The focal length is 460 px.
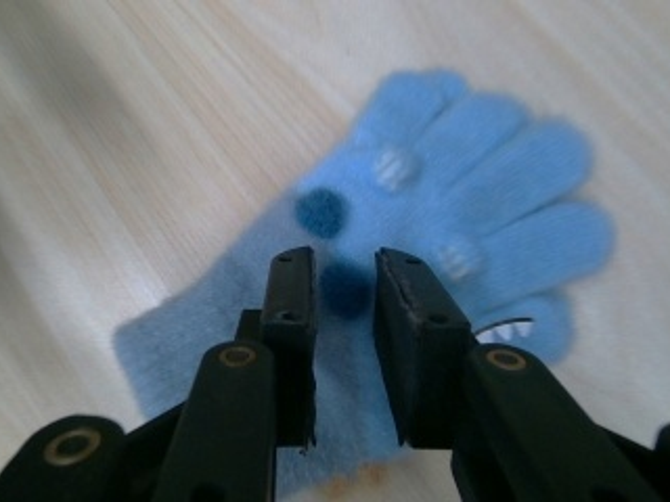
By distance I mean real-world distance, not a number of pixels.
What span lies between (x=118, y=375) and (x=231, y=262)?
0.055 meters

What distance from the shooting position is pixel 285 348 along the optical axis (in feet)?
0.238

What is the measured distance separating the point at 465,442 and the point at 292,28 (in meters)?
0.137

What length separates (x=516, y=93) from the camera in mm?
145

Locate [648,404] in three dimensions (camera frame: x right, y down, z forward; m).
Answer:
(0.086, 0.042, 0.132)

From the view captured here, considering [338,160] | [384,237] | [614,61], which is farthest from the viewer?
[614,61]

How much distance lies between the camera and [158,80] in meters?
0.152

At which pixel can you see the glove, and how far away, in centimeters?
[411, 208], 10.7 centimeters

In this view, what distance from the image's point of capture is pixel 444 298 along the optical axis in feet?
0.263

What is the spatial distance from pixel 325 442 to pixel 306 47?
12.1 centimetres

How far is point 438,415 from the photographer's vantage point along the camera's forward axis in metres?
0.073

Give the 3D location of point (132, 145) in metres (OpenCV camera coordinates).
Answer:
(-0.069, -0.036, 0.150)

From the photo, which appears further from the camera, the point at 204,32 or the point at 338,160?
the point at 204,32

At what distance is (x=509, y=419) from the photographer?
57 millimetres

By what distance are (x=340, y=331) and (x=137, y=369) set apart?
6.8 centimetres

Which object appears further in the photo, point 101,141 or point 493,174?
point 101,141

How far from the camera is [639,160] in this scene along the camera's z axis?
0.460 feet

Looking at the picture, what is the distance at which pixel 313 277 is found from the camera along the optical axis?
0.291 feet
